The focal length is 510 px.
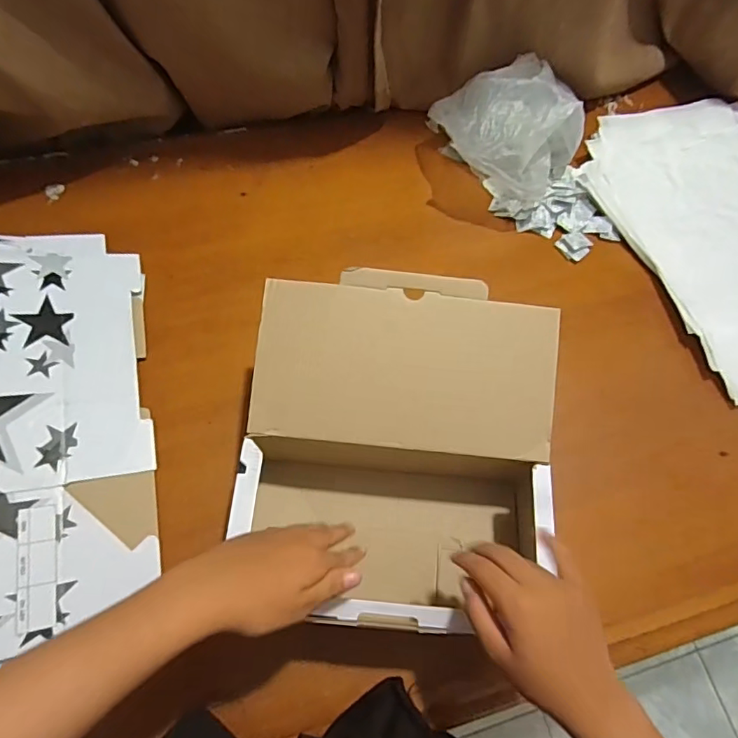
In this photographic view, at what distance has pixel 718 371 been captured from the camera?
0.598 m

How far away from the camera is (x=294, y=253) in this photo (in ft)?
2.194

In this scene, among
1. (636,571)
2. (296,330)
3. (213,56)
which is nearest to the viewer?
(296,330)

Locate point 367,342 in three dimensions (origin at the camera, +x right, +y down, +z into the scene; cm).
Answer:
(-0.2, -2.5, 48.0)

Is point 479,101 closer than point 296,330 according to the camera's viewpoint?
No

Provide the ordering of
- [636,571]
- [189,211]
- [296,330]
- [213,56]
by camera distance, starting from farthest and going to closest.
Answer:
[189,211] → [213,56] → [636,571] → [296,330]

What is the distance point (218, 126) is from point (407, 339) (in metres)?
0.455

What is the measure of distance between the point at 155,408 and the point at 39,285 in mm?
193

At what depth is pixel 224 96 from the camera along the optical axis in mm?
653

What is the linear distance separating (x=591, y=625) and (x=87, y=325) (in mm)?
564

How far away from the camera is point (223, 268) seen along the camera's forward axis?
2.118 ft

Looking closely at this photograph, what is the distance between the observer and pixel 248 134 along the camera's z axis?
2.383 ft

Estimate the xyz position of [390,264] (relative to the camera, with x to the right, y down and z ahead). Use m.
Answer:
(0.028, -0.139, 0.680)

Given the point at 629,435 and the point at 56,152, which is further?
the point at 56,152

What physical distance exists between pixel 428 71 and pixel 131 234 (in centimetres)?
44.8

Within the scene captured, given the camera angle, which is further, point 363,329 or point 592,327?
point 592,327

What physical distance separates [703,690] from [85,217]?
1495 millimetres

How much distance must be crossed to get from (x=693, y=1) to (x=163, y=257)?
0.793 metres

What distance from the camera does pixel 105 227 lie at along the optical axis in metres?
0.640

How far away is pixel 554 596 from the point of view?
35.3 centimetres

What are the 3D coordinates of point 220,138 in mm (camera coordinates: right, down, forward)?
(-208, -324, 721)

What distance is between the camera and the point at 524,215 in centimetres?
69.0

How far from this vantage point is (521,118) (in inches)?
24.12
